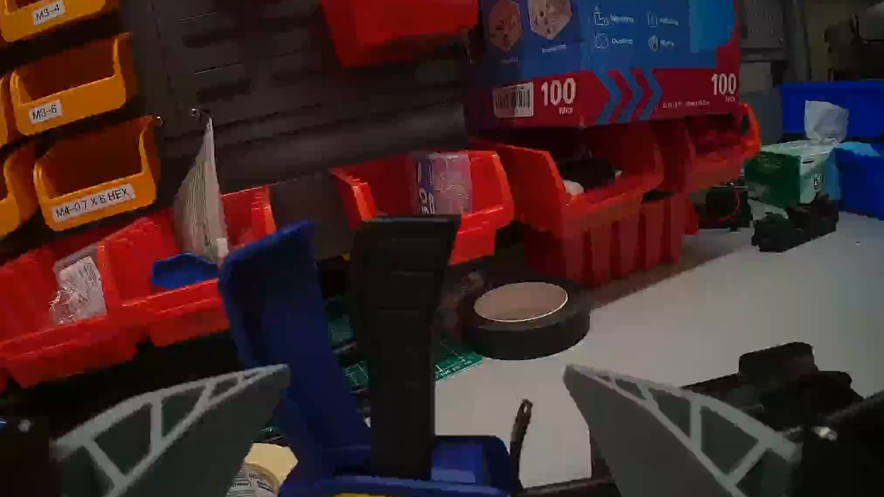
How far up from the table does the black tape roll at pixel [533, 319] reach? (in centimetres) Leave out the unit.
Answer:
2.3
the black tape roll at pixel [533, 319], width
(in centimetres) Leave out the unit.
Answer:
10.0
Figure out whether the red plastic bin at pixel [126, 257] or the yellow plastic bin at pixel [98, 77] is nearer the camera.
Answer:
red plastic bin
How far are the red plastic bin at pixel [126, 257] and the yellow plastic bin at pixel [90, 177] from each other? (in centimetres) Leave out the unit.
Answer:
16.2
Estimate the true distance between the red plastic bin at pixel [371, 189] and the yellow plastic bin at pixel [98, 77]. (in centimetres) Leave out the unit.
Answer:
26.2
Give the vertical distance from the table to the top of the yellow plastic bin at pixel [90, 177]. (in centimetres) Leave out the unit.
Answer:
22.1
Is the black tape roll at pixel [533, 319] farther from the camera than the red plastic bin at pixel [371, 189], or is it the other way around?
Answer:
red plastic bin
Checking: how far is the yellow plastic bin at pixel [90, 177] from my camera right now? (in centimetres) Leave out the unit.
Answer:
33.4
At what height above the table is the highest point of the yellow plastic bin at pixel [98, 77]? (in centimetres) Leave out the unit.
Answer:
29.5
